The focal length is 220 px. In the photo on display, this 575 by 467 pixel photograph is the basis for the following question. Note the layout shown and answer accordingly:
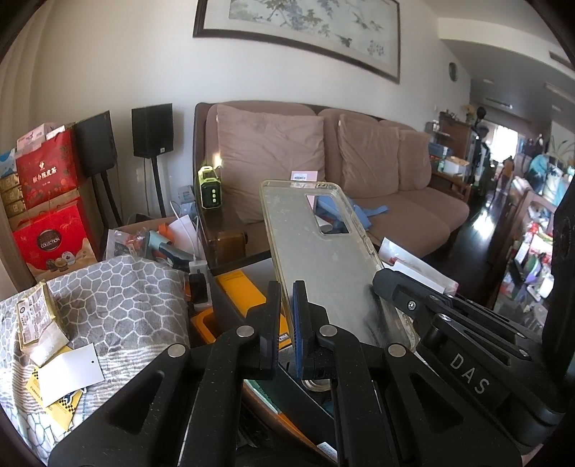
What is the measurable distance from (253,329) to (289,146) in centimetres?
95.0

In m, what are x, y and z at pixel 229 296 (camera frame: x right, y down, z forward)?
(-0.067, 0.078, 0.249)

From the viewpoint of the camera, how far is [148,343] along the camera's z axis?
220mm

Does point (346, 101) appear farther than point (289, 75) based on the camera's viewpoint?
Yes

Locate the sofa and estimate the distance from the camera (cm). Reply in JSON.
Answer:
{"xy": [413, 208], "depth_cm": 113.9}

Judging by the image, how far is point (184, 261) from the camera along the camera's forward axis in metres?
0.61

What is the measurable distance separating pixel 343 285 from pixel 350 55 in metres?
1.66

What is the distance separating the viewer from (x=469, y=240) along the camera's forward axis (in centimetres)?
191.0

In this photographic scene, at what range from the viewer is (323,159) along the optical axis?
3.469 ft

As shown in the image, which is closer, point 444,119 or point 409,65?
point 409,65

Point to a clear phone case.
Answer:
(323, 252)

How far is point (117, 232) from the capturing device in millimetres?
631

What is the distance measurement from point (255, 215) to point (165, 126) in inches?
21.43

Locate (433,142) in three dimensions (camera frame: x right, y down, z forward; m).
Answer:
(1.710, -1.027, 2.006)

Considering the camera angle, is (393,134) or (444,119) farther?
(444,119)

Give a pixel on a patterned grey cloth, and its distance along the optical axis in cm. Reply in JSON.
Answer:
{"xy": [119, 287], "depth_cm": 29.3}

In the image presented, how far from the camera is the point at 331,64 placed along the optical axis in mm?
1124

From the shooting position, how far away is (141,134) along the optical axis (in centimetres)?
69.9

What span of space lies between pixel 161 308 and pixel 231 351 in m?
0.29

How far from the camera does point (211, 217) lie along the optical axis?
0.57 m
